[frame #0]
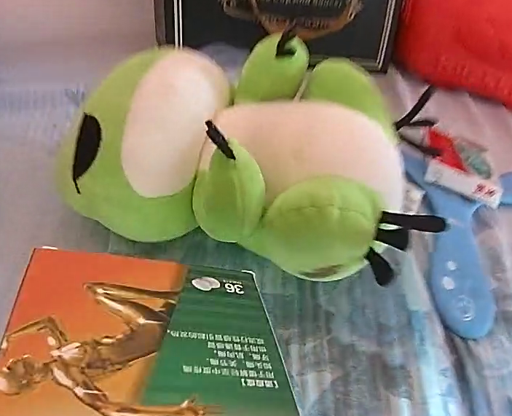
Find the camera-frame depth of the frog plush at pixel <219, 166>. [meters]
That's 0.21 m.
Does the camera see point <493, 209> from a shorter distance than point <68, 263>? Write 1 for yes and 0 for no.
0
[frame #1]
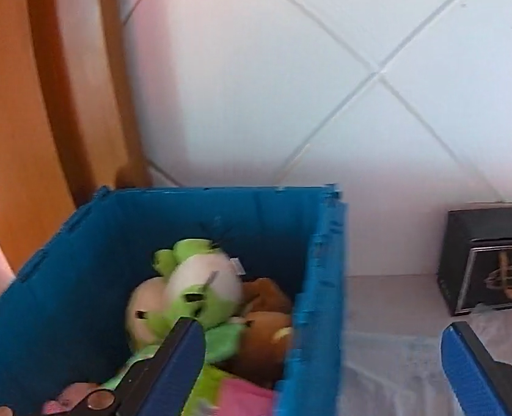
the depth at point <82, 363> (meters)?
0.49 m.
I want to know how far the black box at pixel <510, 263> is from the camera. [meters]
0.54 m from the camera.
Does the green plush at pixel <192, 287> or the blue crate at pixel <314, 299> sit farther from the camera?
It would be the green plush.
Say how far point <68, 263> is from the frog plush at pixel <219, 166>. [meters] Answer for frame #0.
~0.10 m
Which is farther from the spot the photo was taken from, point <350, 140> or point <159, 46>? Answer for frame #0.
My answer is point <159, 46>.
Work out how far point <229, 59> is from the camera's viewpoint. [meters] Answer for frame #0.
Estimated at 0.47 m.
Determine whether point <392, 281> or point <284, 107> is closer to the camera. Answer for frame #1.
Point <284, 107>, it seems.
